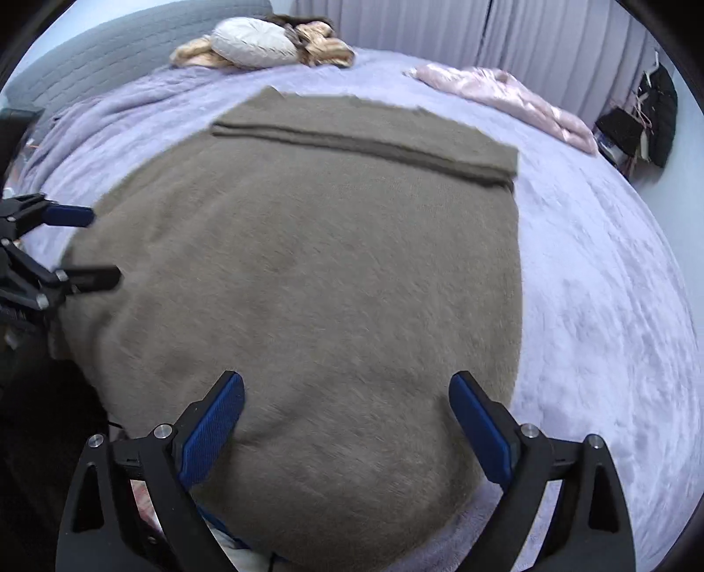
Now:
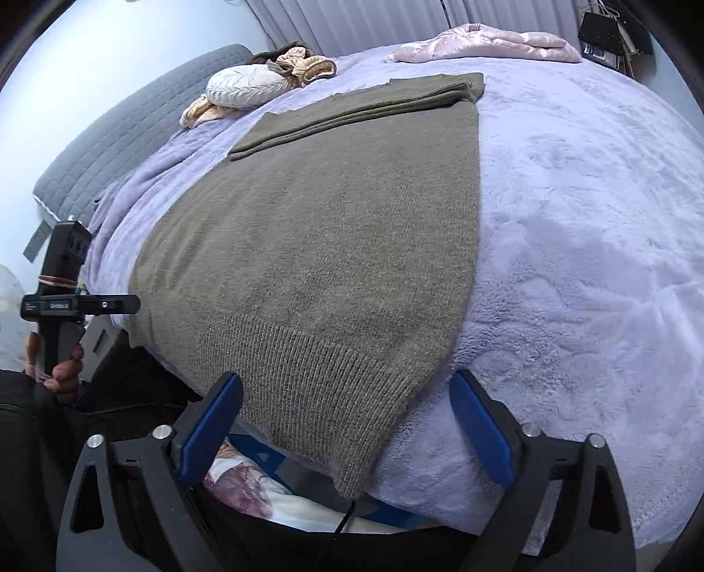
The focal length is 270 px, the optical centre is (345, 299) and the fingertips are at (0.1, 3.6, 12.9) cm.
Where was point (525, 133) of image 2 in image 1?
[559, 271]
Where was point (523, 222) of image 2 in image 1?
[544, 409]
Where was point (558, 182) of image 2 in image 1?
[577, 360]
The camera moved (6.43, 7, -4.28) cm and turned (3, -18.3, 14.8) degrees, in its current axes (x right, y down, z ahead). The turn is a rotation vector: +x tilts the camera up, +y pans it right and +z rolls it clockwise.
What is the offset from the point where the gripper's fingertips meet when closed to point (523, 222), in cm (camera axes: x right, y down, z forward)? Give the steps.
Same point in image 1: (544, 409)
Lens distortion: too large to triangulate
Depth ≈ 11.1 cm
Right of the camera ≈ 9.1 cm
Down from the camera ≈ -3.9 cm
Offset = (right, down, depth) - fingertips = (9.1, -3.9, 11.1) - (0.1, 3.6, 12.9) = (9.0, -7.5, -1.8) cm
Would closing now pinch that exact spot? no
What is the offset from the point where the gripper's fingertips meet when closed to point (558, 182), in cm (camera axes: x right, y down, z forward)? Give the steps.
Same point in image 1: (577, 360)
Lens distortion: too large to triangulate
Depth ≈ 11.2 cm
Right of the camera ≈ 12.8 cm
Down from the camera ≈ -7.0 cm
Offset = (right, down, depth) - fingertips = (12.8, -7.0, 11.2) - (0.1, 3.6, 12.9) = (12.7, -10.6, -1.7) cm
Would closing now pinch that exact spot? no
